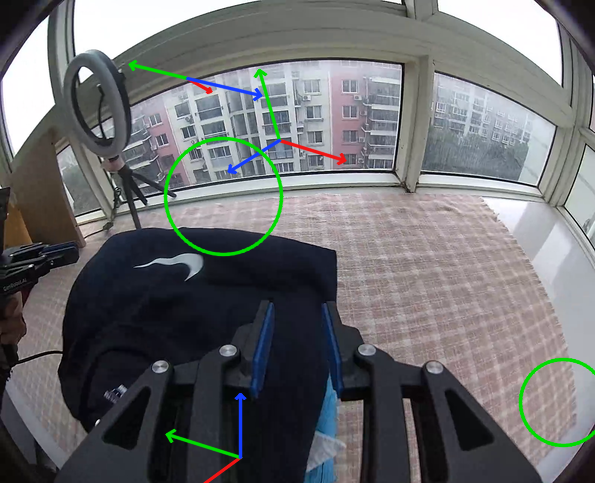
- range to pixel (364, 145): 18.9 inches.
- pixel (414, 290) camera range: 12.0 inches.
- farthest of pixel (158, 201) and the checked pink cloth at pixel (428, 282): Pixel (158, 201).
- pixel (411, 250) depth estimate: 14.1 inches.
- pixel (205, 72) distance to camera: 12.6 inches.
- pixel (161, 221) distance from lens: 18.9 inches.
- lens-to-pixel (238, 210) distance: 18.6 inches.
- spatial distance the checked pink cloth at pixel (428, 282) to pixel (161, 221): 22.4 inches.
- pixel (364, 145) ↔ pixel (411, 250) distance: 10.9 inches.
